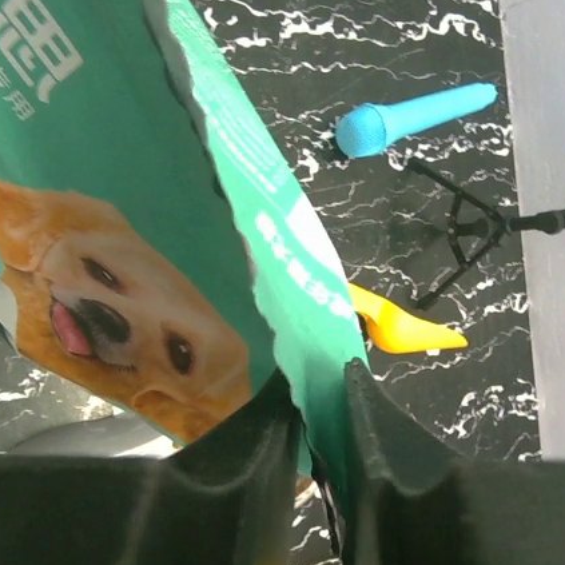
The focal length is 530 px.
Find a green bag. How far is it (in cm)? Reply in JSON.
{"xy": [67, 100], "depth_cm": 12.4}
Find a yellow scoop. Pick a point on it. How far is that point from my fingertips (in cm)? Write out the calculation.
Where the fingertips would meet: at (322, 369), depth ≈ 14.9 cm
Yellow scoop: at (397, 333), depth ≈ 50.9 cm
Forward = object depth - fingertip depth = 50.9 - 14.9 = 36.0 cm
Right of the fingertips ≈ 6.9 cm
Down from the fingertips ≈ 1.3 cm
Total distance = √(forward² + right² + down²) = √(36.0² + 6.9² + 1.3²) = 36.7 cm
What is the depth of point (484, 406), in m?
0.663
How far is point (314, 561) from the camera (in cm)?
52.6
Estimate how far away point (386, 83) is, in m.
0.557
